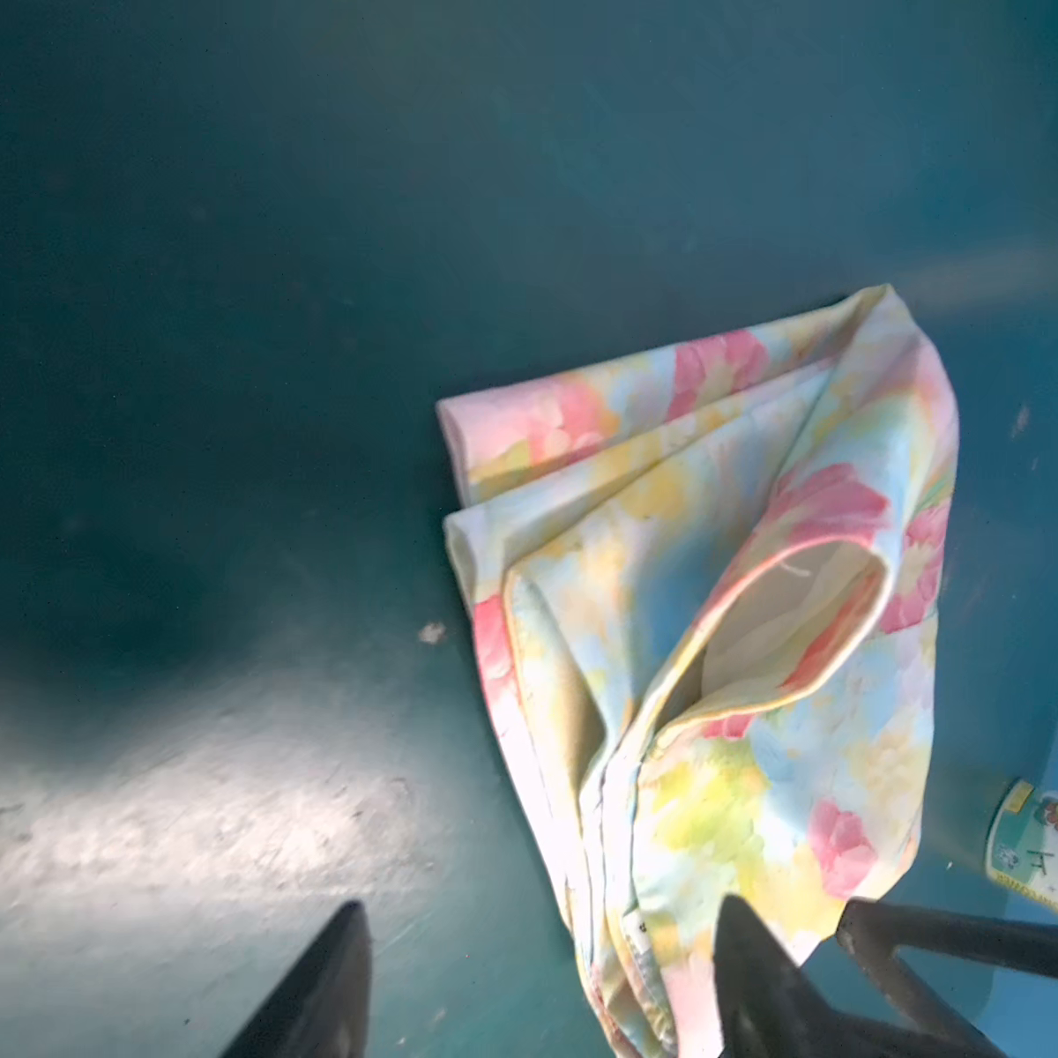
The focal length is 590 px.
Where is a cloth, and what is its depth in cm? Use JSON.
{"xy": [692, 534], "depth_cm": 17.6}
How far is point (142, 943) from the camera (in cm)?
12.4
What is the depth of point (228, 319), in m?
0.11
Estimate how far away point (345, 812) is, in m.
0.14
